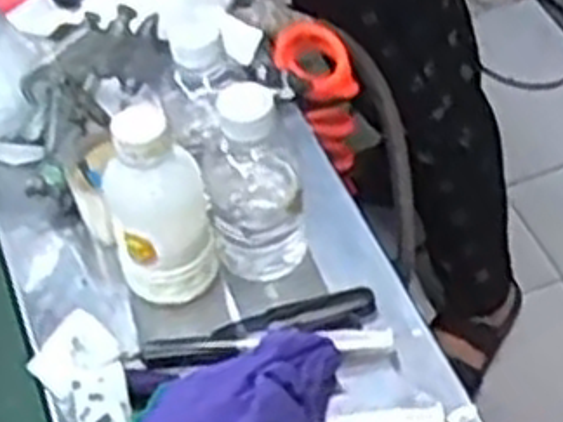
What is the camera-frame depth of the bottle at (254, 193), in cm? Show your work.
Edges: (233, 81), (275, 281)
Actual size across the line of sight ~ 12.3 cm
Size in the image = sqrt((275 - 233)**2 + (281 - 81)**2) = 204 px
Focal length ~ 1170 px
Distance from the camera = focal length * actual size / size in the image = 1170 * 12.3 / 204 = 70.5 cm
